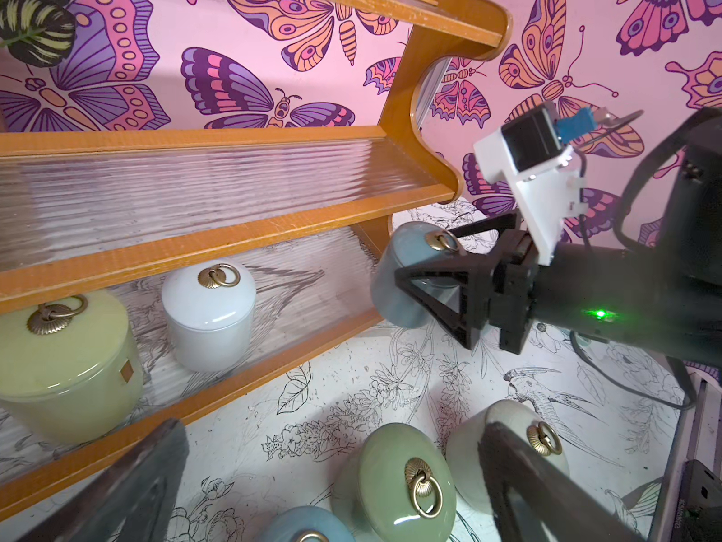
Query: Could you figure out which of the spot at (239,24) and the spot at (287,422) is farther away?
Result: the spot at (239,24)
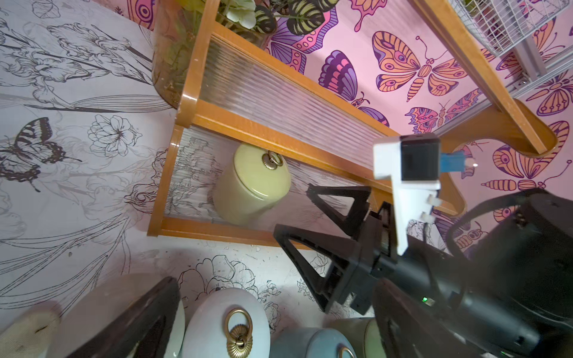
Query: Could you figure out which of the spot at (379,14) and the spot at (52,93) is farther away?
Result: the spot at (379,14)
